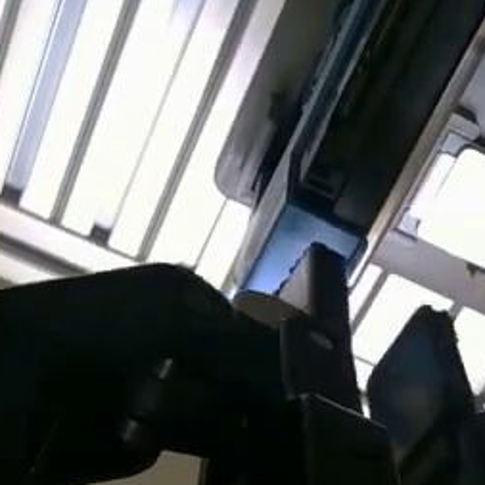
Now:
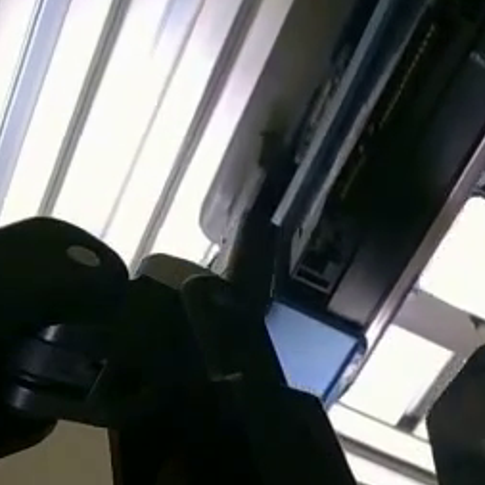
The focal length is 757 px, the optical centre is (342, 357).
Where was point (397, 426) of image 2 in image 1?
hidden
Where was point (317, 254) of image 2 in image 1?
[323, 164]
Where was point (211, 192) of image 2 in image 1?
[224, 151]
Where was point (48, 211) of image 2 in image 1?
[74, 175]
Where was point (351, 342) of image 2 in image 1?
[353, 243]
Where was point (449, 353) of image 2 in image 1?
[448, 303]
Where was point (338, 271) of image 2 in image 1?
[341, 179]
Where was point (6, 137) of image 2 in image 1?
[36, 104]
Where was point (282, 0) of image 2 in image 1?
out of view
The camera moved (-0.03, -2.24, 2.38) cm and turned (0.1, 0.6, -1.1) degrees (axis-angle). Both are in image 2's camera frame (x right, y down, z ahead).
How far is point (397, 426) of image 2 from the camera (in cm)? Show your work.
Match in image 1: hidden, so can't triangulate
Depth by eye ≈ 35.5 cm
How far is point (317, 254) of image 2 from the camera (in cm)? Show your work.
Match in image 1: (323, 164)
Lens distortion: small
Without the rotation = (323, 164) rotated by (-0.1, -0.6, 1.1) degrees = (319, 165)
Parallax in y = 165 − 254 = -89 px
Pixels from centre = 165 − 357 = -192 px
Depth = (focal length × move down − pixels from centre × move ahead) ÷ parallax = (757 × (-2.24) − (-192) × 2.38) ÷ (-89) = (-1695.68 − (-456.96)) ÷ (-89) = -1238.72 ÷ (-89) = 13.9 cm
